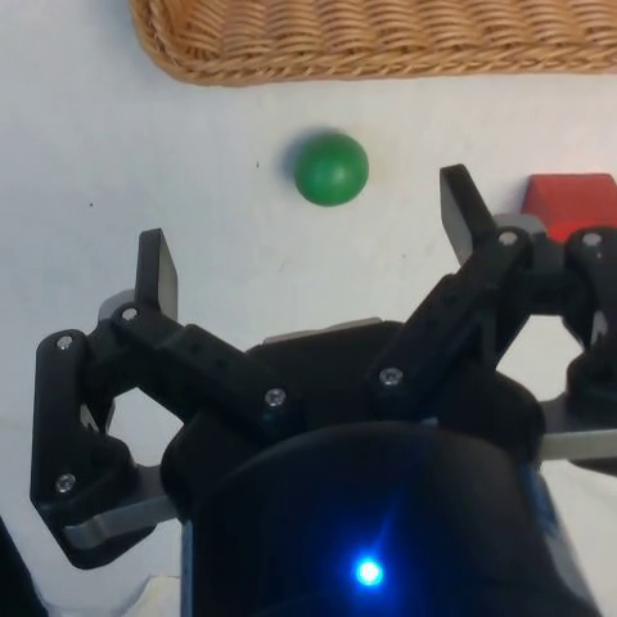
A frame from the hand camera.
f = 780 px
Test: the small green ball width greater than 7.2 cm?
no
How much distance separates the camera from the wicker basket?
38.3 cm or so.
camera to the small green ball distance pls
Looks like 44.7 cm.
